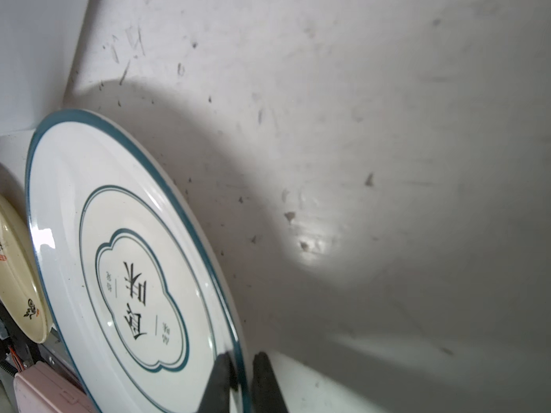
Find the depth of the black-rimmed emblem plate located at x=131, y=276. (Unit: mm)
130 mm
hey which is further back, point x=185, y=362 or point x=455, y=2
Point x=185, y=362
Determine whether point x=445, y=321 is positioned farther from the camera than point x=24, y=301. Write 1 for yes and 0 for no.
0
Estimate depth: point x=261, y=69. (Unit: mm)
74 mm
what depth is point x=164, y=48 at
(Unit: mm)
86 mm
